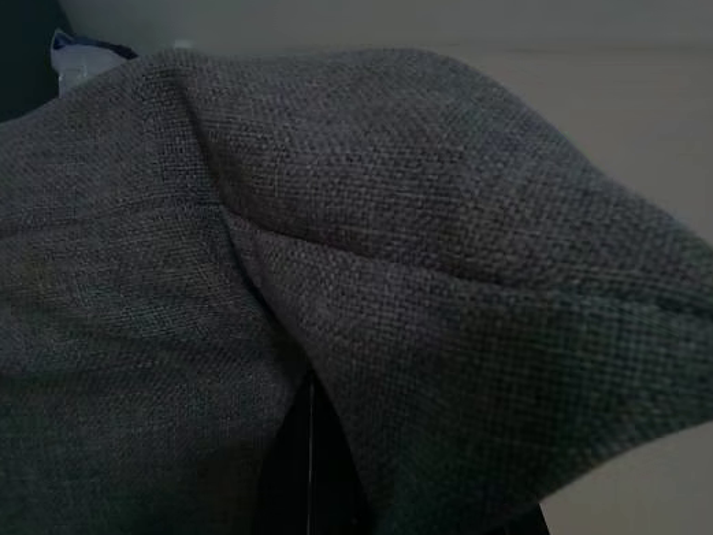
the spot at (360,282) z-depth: 0.070 m
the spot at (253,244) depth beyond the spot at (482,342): 0.026 m
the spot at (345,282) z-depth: 0.071 m
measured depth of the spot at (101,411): 0.099 m
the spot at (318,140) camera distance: 0.077 m
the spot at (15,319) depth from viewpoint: 0.100 m
